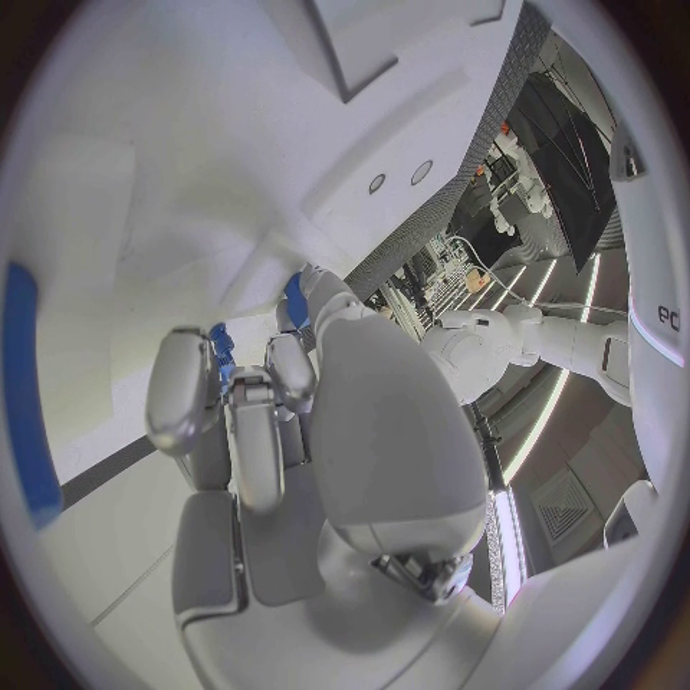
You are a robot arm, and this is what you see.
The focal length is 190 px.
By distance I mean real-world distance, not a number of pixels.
straight-line distance the point at (253, 207) to the point at (281, 167): 0.7 inches
Distance (the point at (196, 301), the point at (398, 177)): 5.7 inches
the point at (352, 203) distance from the point at (226, 259): 3.3 inches
the point at (352, 203) camera depth: 4.5 inches
closer to viewer the point at (196, 301) vs the point at (281, 167): the point at (281, 167)
the point at (226, 259) distance to camera: 3.2 inches
